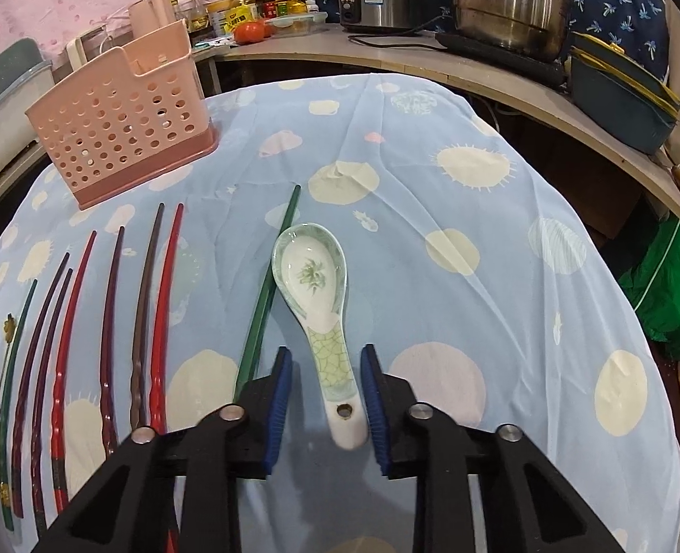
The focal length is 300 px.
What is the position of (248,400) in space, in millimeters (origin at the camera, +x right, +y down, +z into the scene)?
(-29, 39, 86)

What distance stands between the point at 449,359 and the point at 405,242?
0.072 m

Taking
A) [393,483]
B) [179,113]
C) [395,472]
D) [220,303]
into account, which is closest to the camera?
[395,472]

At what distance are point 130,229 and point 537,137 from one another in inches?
23.65

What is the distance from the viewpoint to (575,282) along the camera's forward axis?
0.142 m

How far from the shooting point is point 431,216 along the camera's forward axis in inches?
7.16

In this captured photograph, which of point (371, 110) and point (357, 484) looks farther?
point (371, 110)

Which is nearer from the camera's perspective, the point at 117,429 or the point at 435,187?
the point at 117,429

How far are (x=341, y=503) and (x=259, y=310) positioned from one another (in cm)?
10.2

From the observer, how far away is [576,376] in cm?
11.1

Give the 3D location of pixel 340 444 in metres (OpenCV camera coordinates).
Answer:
(0.001, 0.060, 0.095)

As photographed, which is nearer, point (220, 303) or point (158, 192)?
point (220, 303)

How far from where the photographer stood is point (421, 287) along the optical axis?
15.2 centimetres

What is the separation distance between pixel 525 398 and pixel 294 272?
5.29 inches

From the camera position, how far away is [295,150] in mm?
243

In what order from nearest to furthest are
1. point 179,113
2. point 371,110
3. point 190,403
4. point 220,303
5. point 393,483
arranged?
point 393,483
point 190,403
point 220,303
point 179,113
point 371,110

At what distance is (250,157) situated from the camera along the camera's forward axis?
0.246 metres

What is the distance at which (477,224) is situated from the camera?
17.6 cm

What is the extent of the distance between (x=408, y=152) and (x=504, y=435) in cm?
22.2

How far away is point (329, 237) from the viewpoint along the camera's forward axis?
0.533 ft

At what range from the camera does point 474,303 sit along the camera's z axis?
143 millimetres

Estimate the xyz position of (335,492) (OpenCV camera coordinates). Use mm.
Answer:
(-1, 87, 97)

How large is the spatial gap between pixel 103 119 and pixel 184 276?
19.5 cm
